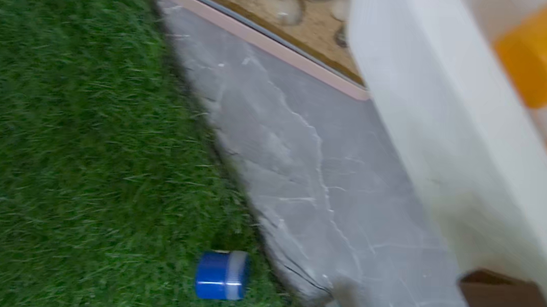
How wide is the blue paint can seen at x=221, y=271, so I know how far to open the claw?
3.9 cm

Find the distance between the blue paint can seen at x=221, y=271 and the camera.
26.2 cm

